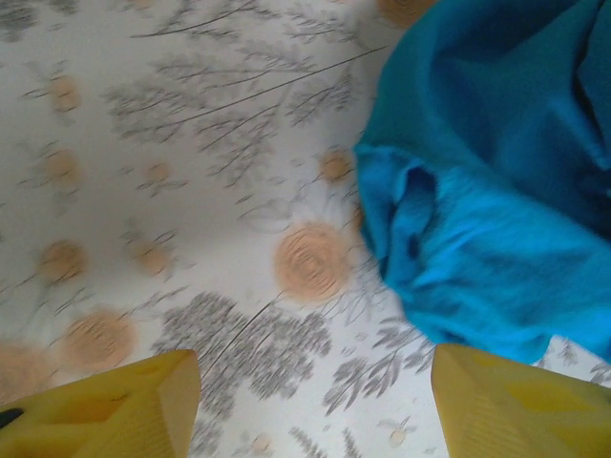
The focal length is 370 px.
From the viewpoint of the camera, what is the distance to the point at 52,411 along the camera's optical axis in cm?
6.4

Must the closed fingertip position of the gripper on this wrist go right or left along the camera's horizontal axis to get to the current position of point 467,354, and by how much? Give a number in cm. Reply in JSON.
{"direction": "right", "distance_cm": 3.4}

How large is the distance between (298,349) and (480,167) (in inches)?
4.74

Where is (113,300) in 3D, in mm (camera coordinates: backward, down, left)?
(-169, 32, 90)

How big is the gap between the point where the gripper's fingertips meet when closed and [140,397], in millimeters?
42

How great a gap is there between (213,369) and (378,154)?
12.6 centimetres

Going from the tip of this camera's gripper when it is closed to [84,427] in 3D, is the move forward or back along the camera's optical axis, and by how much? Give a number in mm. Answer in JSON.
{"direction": "back", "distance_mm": 34}

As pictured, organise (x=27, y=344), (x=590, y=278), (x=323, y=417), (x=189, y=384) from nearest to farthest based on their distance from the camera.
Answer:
(x=189, y=384), (x=590, y=278), (x=27, y=344), (x=323, y=417)

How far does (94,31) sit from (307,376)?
0.199m

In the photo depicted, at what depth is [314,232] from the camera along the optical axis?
7.73 inches

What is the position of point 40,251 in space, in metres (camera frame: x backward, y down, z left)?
(-0.164, 0.010, 0.119)

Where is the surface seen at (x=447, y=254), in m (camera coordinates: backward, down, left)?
(-0.149, 0.010, -0.056)

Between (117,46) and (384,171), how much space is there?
0.467ft

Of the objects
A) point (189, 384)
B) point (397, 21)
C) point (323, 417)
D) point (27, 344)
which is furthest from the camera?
point (397, 21)

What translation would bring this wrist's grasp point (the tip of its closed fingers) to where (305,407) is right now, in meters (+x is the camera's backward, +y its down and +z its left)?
(-0.093, 0.056, 0.003)

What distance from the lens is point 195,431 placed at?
6.81 inches

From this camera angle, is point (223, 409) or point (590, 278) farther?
point (223, 409)

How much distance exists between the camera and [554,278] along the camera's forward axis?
13.4 centimetres

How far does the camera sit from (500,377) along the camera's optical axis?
7.2 cm

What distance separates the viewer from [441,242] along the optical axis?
14.6 cm

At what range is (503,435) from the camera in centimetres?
6.1

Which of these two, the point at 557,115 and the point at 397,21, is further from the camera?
the point at 397,21

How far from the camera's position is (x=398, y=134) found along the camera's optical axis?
0.148m

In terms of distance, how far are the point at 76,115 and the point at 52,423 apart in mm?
154

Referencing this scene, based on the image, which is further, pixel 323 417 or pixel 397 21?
pixel 397 21

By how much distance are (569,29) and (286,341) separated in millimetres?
180

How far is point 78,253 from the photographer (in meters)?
0.167
